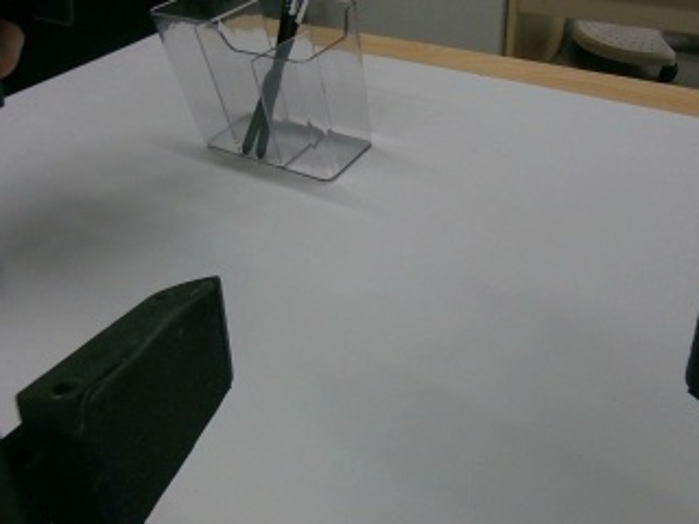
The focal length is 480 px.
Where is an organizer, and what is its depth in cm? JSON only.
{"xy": [274, 97], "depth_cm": 29.8}
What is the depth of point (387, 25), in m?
1.543
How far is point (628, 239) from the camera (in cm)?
27.8
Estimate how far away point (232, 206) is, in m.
0.320
